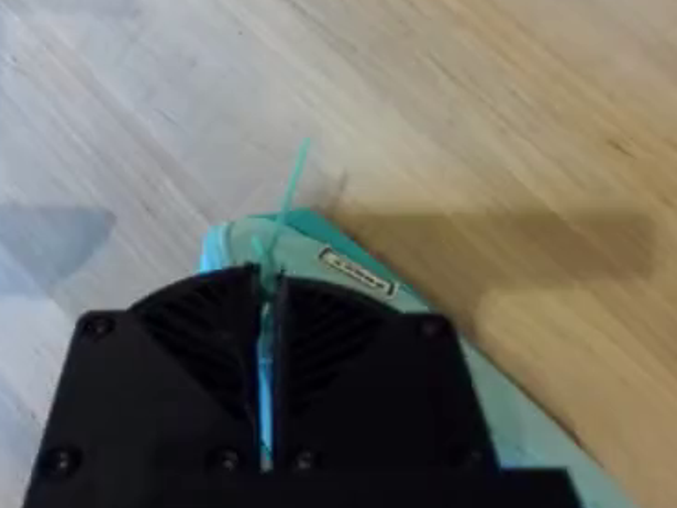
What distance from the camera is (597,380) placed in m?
0.310

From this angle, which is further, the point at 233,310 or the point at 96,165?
the point at 96,165

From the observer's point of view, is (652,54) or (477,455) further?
(652,54)

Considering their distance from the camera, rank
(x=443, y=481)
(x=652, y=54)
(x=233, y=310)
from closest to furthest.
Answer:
1. (x=443, y=481)
2. (x=233, y=310)
3. (x=652, y=54)

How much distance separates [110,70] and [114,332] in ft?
0.734

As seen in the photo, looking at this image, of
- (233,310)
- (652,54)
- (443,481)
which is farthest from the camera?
(652,54)

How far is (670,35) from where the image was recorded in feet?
1.022

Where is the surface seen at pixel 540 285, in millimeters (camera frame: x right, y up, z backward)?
(88, -13, -311)

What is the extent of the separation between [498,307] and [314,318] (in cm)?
18.2

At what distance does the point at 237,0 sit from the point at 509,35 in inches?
5.04

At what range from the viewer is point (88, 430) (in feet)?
0.363

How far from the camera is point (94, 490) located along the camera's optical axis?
3.91 inches

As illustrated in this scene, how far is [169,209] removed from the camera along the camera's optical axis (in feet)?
1.037

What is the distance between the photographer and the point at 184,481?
0.325 feet

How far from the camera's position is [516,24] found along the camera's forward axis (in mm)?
313

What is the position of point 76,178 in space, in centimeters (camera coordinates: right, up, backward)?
(-12.9, 3.7, -31.7)

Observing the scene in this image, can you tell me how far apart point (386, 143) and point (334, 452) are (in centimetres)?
22.1

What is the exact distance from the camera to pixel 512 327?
12.24 inches

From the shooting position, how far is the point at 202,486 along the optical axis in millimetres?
98

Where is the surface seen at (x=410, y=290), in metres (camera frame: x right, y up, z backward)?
(0.030, -0.015, -0.294)

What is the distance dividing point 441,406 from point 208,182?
0.219m

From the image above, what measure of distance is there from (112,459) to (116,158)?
0.238 m

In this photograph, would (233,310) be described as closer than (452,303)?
Yes
